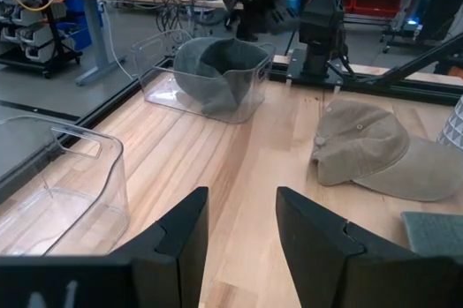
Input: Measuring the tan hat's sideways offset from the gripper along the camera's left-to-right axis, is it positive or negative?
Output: positive
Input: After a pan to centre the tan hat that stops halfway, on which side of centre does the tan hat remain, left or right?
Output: right
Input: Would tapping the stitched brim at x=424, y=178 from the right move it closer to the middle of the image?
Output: yes
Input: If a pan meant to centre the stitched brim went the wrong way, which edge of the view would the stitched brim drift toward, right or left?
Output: right
